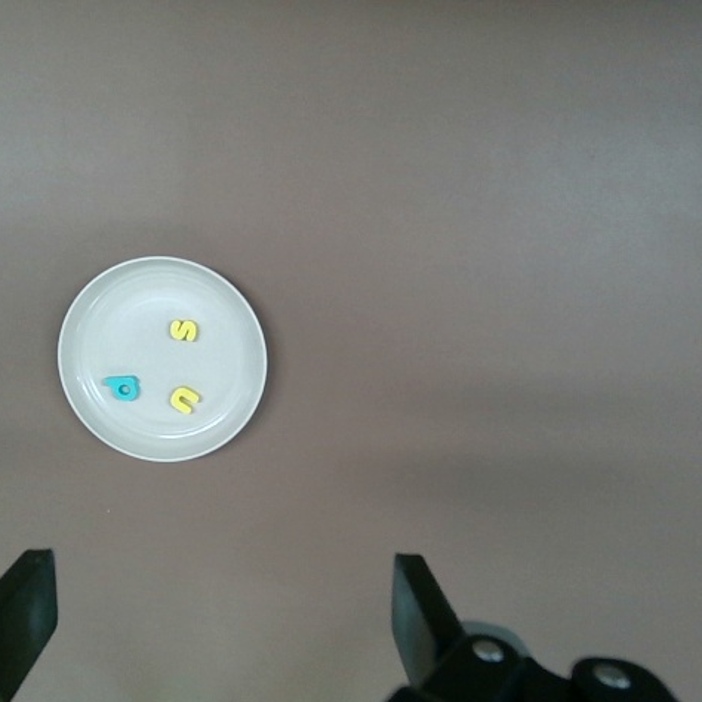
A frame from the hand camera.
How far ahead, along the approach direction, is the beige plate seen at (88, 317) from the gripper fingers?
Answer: 0.393 metres
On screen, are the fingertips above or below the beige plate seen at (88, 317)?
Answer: Below
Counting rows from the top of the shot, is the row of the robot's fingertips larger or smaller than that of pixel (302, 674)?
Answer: Smaller
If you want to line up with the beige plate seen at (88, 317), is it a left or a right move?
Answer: Left
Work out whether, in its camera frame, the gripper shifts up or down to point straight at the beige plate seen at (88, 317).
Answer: Up
